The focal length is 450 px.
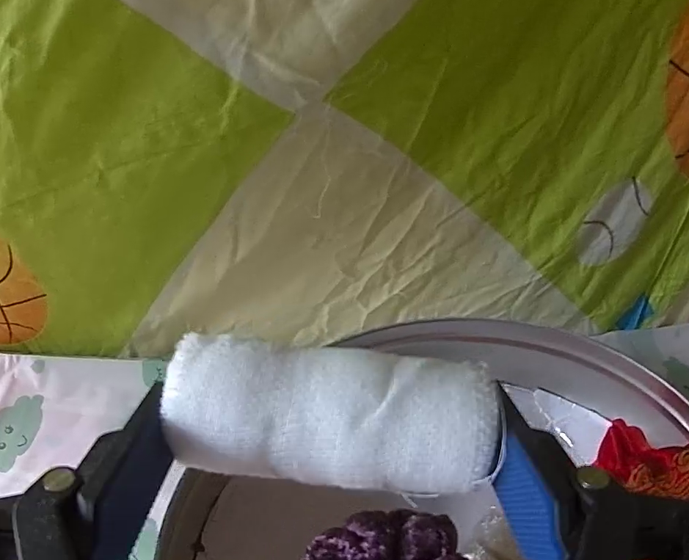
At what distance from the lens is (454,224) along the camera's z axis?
0.28 meters

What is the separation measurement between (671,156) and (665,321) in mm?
172

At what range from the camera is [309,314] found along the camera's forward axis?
309 millimetres

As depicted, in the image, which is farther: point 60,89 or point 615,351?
point 615,351

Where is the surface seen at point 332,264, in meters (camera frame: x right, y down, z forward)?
(-0.008, -0.010, 0.286)

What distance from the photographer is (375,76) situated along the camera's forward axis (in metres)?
0.20

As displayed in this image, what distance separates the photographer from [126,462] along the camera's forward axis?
7.6 centimetres

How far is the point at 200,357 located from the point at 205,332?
8.62 inches

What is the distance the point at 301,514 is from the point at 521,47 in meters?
0.27

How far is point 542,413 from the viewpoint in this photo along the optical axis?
0.26 metres

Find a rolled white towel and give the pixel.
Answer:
(332,422)

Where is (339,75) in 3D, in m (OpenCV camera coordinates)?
(-0.002, -0.097, 0.198)

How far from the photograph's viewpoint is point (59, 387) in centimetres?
27.5

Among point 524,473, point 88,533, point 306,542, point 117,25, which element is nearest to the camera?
point 88,533

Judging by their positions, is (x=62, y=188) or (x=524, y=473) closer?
(x=524, y=473)

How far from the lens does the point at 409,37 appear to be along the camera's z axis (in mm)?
191

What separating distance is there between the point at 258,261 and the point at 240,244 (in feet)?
0.06

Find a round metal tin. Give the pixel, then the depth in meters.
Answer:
(596, 356), 0.231 meters

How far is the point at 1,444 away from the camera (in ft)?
0.75
